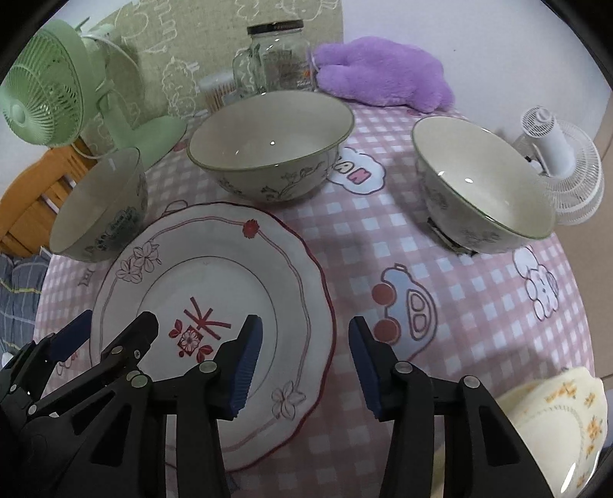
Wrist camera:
The point at x=368, y=202 — depth? [centimeters] Answer in JSON. -> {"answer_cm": 19.4}
The point at x=322, y=174 — depth? [centimeters] Answer in JSON. -> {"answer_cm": 15.7}
The point at x=358, y=453 — depth? [centimeters] Answer in JSON. -> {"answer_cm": 10.5}
The point at x=133, y=313 — depth? [centimeters] Answer in JSON. -> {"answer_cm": 14.6}
The point at x=462, y=330 — depth? [centimeters] Answer in JSON. -> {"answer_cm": 13.5}
The point at x=164, y=180 — depth? [centimeters] Answer in JSON. -> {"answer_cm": 23.7}
